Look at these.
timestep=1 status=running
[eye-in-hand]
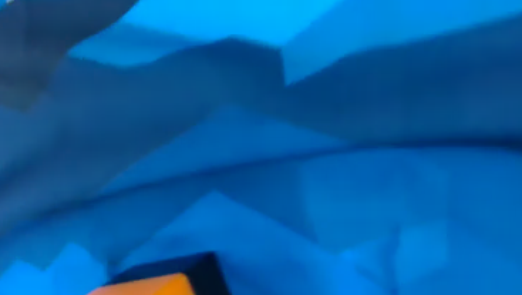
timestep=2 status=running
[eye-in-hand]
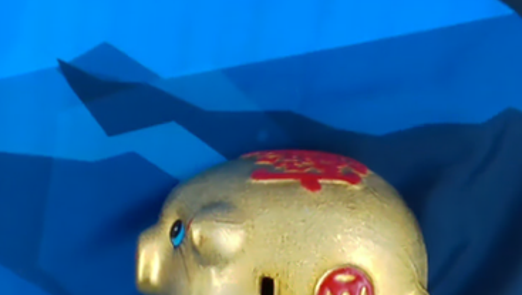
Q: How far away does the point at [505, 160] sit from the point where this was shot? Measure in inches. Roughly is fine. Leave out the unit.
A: 15
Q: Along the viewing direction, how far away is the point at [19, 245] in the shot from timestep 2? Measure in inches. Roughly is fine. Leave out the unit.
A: 15
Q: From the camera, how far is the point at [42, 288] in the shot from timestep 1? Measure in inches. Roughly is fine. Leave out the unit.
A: 19
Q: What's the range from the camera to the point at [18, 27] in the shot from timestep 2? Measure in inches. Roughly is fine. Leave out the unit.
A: 15
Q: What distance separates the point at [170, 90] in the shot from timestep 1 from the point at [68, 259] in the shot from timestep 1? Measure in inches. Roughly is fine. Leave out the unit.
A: 7
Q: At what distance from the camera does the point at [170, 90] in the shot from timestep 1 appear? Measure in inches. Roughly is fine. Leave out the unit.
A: 14
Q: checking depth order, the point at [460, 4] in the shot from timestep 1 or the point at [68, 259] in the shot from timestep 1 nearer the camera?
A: point at [460, 4] in the shot from timestep 1
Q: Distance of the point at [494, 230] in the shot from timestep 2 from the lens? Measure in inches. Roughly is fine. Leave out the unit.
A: 16
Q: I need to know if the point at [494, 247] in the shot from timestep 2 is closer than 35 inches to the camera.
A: yes
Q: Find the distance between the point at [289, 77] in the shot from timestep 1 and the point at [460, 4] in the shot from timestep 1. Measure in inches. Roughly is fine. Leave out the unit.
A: 3
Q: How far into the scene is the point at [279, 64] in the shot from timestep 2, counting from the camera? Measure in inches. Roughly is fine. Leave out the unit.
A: 15
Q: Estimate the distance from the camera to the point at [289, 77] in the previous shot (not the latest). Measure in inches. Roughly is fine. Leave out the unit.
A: 12
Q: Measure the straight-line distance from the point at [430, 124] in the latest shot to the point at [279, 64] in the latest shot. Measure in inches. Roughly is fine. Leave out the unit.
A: 4
